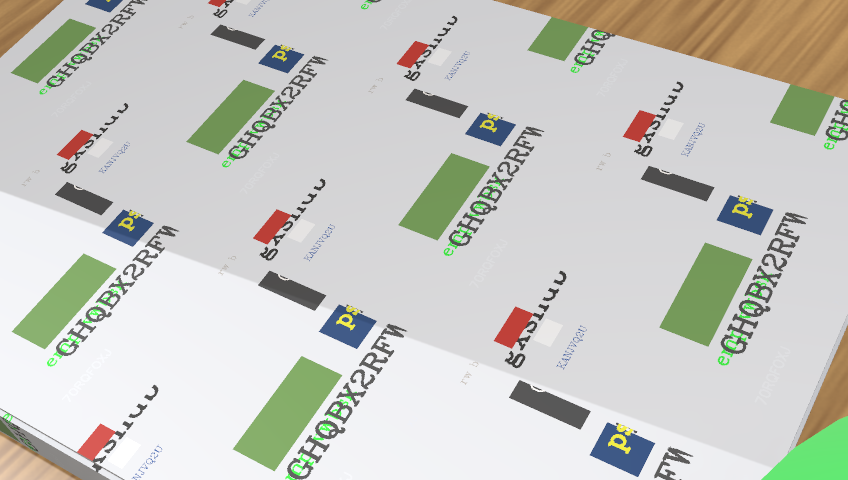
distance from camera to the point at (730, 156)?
0.212 meters.

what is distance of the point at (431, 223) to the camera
Estimated at 0.212 meters.

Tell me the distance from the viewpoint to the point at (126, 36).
Maybe 0.259 meters.

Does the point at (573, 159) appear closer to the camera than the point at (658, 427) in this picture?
no

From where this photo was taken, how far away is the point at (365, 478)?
The point at (365, 478) sits about 0.180 meters away.

